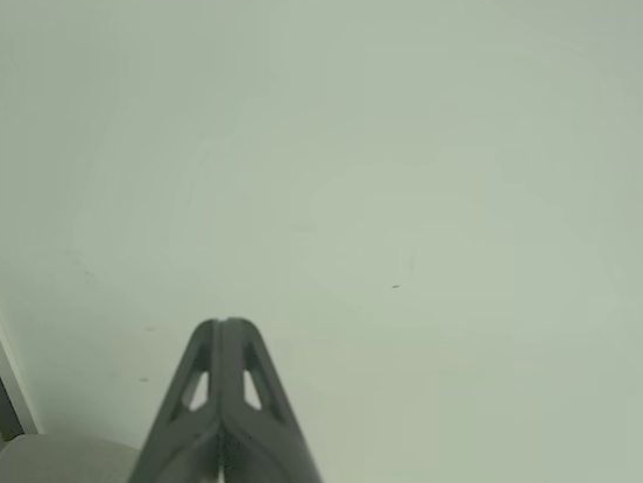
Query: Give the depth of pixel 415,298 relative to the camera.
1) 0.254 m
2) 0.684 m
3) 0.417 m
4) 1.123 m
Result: 2) 0.684 m
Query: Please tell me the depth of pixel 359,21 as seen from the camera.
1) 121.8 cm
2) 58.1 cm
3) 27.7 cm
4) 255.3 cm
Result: 2) 58.1 cm
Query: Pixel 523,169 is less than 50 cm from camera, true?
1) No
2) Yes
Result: 1) No
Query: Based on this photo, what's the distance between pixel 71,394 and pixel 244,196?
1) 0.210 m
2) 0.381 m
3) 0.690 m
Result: 2) 0.381 m
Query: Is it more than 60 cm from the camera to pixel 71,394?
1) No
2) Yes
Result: 2) Yes
